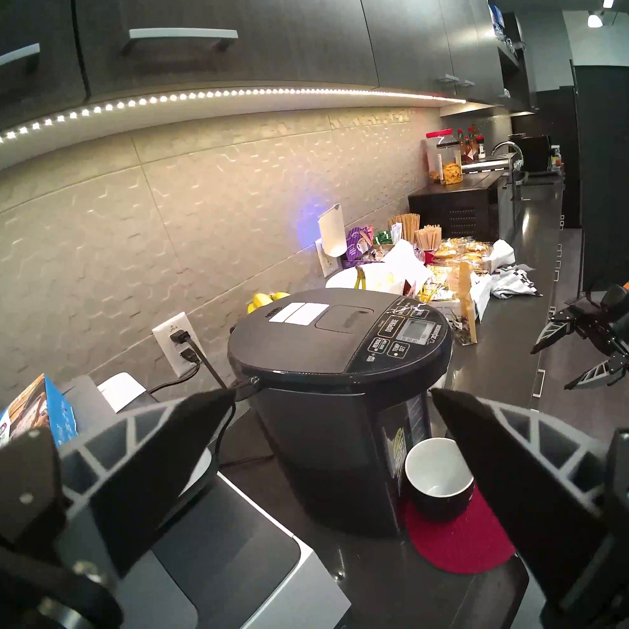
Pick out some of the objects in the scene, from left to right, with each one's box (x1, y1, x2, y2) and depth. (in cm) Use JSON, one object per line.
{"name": "purple snack bag", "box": [346, 227, 372, 262], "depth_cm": 104.5}
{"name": "red round mat", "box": [404, 488, 515, 574], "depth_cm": 39.0}
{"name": "black and white cup", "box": [405, 438, 474, 521], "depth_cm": 44.7}
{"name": "clear jar with red lid", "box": [426, 128, 462, 185], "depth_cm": 125.1}

